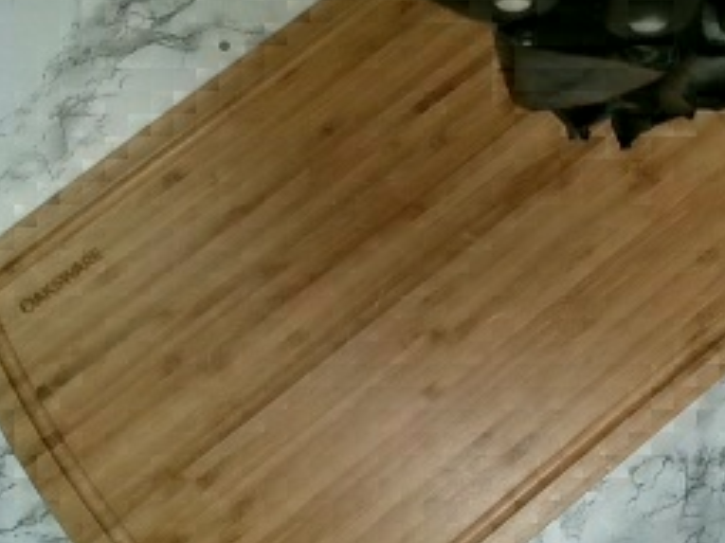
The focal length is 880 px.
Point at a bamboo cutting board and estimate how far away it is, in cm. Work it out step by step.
Position in the image: (402, 325)
Edges: (230, 70), (561, 511)
Span in pixels = sqrt((561 - 230)^2 + (511 - 70)^2) = 551 px
Physical span: about 29.5 cm
Distance from the camera = focal length * physical span / span in pixels = 880 * 29.5 / 551 = 47.1 cm
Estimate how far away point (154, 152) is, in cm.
47.6
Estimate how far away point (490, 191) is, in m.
0.47
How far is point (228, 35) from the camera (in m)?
0.50
